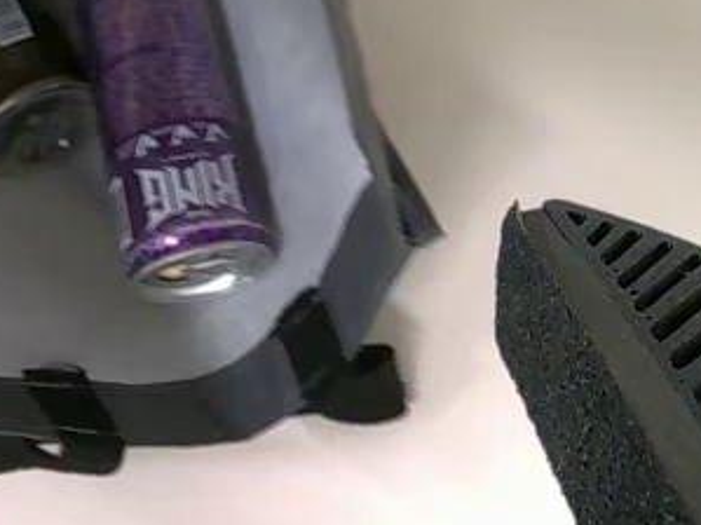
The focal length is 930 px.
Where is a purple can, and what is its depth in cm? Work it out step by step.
Position in the image: (177, 137)
Edge pixels: (100, 124), (235, 94)
Size in pixels = √((235 - 100)² + (124 - 94)²) = 138 px
Physical size ≈ 5.8 cm
Distance from the camera = focal length · physical size / size in pixels = 930 · 5.8 / 138 = 39.1 cm
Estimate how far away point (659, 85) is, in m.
0.372
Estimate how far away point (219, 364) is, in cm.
38.2
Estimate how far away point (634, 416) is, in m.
0.076
